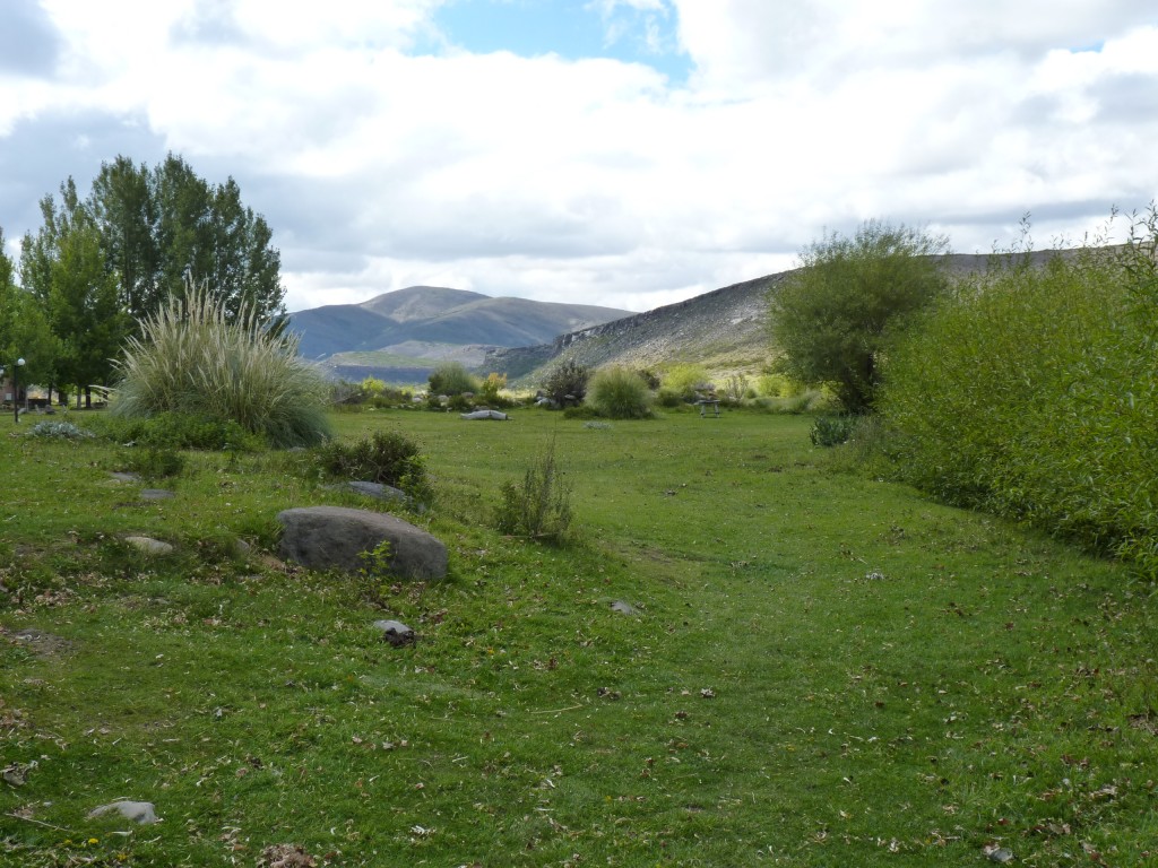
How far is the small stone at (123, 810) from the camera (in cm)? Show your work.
Opposite edges: (91, 810), (159, 819)
Real size ≈ 37.4 cm
Size in the image = √((159 - 91)² + (819 - 810)²) = 69 px
Focal length ≈ 890 px
Distance = focal length × real size / size in the image = 890 × 37.4 / 69 = 482.4 cm
